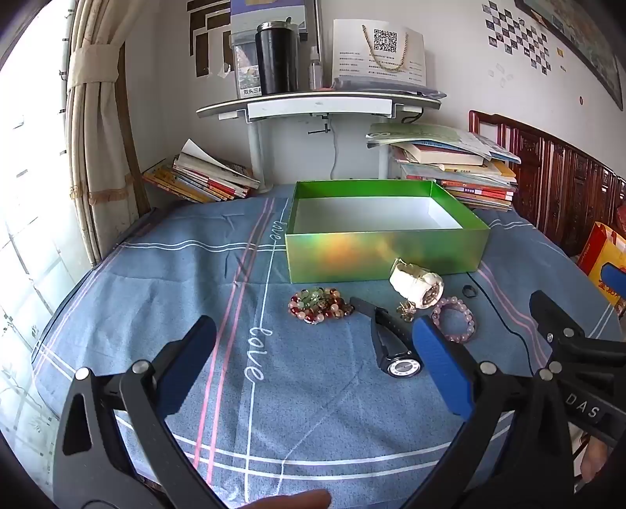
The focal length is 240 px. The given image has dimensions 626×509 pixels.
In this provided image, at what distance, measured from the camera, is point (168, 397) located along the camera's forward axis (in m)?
0.06

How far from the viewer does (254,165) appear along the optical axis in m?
0.60

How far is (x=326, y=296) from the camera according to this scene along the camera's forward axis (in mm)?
260

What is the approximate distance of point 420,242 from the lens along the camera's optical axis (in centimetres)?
26.6

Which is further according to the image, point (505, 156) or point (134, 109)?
point (134, 109)

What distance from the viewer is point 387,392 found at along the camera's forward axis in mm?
173

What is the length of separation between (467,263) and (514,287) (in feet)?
0.30

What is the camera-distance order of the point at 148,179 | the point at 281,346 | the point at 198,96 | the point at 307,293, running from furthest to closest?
the point at 198,96, the point at 148,179, the point at 307,293, the point at 281,346

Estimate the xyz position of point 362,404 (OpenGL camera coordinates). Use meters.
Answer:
(0.041, -0.130, -0.167)

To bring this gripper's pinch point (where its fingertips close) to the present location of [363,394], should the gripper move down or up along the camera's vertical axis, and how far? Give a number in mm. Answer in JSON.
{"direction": "down", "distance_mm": 90}

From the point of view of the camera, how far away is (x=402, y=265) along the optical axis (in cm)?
26.3

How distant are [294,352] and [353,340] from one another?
2.33 inches

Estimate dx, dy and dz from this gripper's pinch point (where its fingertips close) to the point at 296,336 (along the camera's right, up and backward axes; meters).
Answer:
(-0.016, -0.055, -0.105)

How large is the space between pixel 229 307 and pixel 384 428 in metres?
0.21

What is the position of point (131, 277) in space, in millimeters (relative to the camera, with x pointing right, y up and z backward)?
(-310, -49, -325)

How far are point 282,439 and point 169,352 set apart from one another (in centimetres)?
13.4

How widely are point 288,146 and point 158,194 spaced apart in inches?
15.71

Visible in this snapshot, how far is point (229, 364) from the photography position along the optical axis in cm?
20.4

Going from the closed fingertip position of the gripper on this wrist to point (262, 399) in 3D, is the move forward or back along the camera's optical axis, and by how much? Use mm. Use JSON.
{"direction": "forward", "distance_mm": 44}

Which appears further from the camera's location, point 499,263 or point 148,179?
point 148,179

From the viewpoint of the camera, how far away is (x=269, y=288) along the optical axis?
298 mm

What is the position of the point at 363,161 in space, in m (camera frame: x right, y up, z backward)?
(0.148, 0.255, -0.662)

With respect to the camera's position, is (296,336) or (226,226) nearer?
(296,336)

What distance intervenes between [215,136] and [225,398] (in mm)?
666

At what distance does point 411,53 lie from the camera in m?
0.40

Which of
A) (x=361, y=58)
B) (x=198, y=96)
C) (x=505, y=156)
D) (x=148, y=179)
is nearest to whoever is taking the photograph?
(x=505, y=156)

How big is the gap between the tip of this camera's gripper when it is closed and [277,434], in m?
0.12
